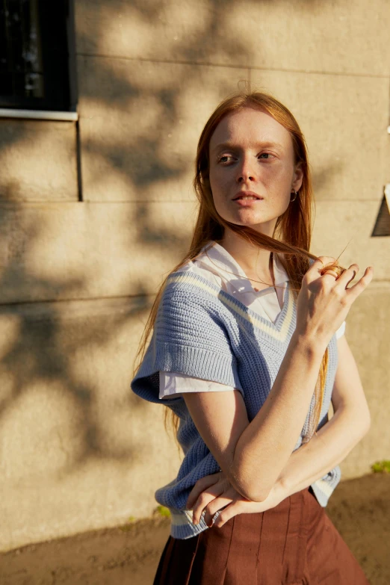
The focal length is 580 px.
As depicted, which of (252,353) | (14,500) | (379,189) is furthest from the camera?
(379,189)

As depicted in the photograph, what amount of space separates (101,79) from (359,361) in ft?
7.86

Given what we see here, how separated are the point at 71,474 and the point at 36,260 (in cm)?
124

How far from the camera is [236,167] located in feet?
5.32

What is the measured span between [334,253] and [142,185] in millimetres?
1335

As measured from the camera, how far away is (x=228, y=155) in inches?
64.9

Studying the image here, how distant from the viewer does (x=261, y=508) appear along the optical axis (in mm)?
1519

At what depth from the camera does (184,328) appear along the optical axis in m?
1.44

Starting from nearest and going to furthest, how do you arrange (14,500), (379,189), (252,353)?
(252,353), (14,500), (379,189)

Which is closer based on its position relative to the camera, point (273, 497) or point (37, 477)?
point (273, 497)

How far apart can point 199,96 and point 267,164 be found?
183 centimetres

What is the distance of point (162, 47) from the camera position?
3.20 m

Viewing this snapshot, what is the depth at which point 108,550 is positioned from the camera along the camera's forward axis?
3242 millimetres

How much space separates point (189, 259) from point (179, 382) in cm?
38

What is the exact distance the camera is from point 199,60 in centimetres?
328

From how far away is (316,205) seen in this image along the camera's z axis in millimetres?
3652

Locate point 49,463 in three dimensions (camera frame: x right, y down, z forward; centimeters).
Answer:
(-81, 96, 322)

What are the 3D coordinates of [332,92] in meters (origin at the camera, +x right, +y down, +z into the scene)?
(0.85, -1.24, 3.57)

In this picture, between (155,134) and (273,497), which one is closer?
(273,497)

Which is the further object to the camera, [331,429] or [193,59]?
[193,59]

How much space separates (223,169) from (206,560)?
1.08 meters

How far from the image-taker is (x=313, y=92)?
139 inches

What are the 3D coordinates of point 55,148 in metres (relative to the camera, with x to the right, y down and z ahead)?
(-0.75, -0.78, 3.10)
